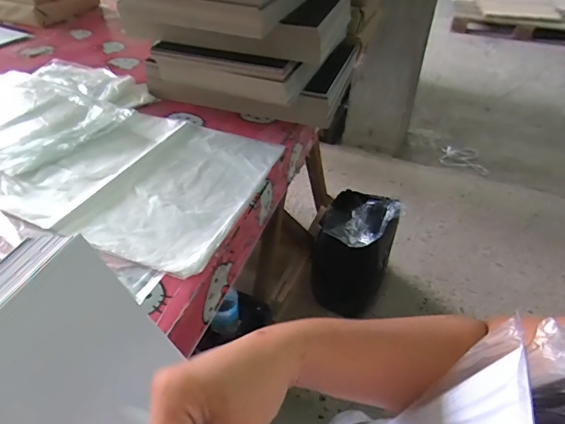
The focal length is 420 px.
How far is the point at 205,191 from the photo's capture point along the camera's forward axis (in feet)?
2.061

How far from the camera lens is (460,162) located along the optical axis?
219.0 cm

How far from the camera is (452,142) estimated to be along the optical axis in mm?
2411

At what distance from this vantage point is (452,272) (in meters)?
1.648

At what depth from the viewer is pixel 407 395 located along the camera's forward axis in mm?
307

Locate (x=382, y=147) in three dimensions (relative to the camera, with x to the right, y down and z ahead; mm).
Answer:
(533, -343, 2251)

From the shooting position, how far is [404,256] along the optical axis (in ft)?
5.510

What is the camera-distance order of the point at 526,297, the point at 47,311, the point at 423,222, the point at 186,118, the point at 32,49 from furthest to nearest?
the point at 423,222 → the point at 526,297 → the point at 32,49 → the point at 186,118 → the point at 47,311

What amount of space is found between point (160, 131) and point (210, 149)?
4.28 inches

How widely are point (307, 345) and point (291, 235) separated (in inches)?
42.93

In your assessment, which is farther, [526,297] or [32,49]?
[526,297]

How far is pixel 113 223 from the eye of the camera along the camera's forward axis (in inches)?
22.51

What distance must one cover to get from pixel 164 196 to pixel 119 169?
0.342 feet

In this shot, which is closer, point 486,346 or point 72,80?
point 486,346

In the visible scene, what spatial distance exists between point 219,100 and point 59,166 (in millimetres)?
297

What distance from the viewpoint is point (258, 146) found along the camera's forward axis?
71.9 cm

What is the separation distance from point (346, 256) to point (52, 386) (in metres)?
1.076

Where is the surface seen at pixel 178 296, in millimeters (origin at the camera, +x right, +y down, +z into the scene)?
(-120, 98, 483)

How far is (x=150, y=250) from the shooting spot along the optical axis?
0.534 meters

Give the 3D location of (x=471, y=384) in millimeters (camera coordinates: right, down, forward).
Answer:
(115, 105, 258)

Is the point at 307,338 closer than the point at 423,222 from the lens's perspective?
Yes

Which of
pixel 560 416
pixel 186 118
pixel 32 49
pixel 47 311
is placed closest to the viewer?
pixel 560 416

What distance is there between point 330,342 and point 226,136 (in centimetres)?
53.0
